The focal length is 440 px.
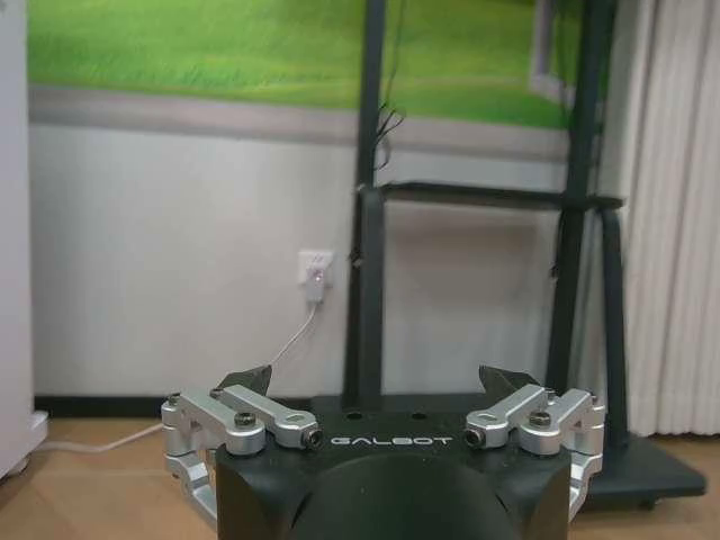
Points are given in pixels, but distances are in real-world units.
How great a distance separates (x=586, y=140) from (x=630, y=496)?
756mm

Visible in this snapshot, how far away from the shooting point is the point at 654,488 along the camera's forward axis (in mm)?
763

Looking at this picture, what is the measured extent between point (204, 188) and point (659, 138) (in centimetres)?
107.7

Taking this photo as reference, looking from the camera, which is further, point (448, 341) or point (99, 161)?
point (448, 341)

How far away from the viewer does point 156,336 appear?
106.6cm

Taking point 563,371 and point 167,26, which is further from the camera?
point 563,371

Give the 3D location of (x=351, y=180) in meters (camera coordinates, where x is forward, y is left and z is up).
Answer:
(1.081, 0.007, 0.229)

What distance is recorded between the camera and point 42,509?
744mm

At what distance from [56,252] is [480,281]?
1.035 m

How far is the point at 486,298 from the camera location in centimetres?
116.7

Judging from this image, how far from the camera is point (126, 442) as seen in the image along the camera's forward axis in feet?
3.157

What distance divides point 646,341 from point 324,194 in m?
0.868

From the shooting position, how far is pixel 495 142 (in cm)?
111.6

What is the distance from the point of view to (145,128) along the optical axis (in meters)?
1.006

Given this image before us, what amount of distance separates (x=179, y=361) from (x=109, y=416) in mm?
208

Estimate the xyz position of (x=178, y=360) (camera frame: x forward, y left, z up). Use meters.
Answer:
(1.080, 0.432, -0.213)

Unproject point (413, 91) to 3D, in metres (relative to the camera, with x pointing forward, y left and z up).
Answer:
(1.074, -0.145, 0.447)

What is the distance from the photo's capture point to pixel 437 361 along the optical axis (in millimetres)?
1169

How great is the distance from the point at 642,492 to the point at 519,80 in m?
0.939

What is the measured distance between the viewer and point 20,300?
757 mm

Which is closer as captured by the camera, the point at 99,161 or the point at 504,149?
the point at 99,161
